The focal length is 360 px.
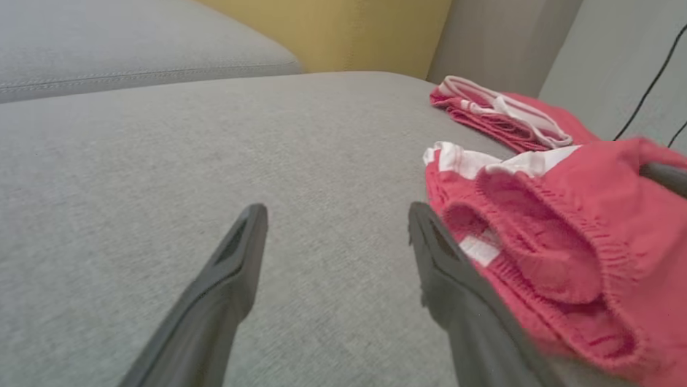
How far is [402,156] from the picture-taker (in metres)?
0.300

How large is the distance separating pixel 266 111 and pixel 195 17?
48.9 centimetres

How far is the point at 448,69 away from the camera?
85.0 cm

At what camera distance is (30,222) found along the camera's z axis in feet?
0.512

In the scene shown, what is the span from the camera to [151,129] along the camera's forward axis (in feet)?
0.813

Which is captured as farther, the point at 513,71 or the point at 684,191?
the point at 513,71

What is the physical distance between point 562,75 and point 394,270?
3.212 ft

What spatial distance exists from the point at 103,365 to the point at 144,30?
0.569 m

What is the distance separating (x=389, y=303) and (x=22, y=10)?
2.216ft

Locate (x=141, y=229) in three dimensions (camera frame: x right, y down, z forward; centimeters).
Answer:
(-9.6, 1.7, 16.8)

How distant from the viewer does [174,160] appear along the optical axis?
219 mm

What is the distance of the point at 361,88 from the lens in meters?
0.452

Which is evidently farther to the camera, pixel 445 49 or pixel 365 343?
pixel 445 49

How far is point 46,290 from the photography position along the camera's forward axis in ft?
0.435

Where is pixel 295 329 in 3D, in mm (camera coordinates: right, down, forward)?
(-20, 56, 149)

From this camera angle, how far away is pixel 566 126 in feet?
1.186

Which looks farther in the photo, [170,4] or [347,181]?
[170,4]

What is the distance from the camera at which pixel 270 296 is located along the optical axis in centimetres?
15.7

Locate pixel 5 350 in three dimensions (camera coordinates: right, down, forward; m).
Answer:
(-0.113, 0.053, 0.113)

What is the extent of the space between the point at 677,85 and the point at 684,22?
135 mm

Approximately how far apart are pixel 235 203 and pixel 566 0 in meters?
0.882

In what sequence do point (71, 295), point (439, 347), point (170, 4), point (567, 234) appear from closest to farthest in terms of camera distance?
point (71, 295), point (439, 347), point (567, 234), point (170, 4)

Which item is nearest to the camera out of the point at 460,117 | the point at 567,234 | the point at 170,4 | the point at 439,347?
the point at 439,347
